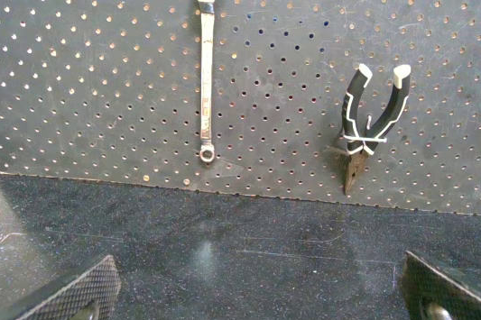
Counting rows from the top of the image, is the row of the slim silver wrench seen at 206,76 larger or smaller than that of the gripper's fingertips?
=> Smaller
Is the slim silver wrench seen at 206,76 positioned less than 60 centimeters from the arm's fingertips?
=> Yes
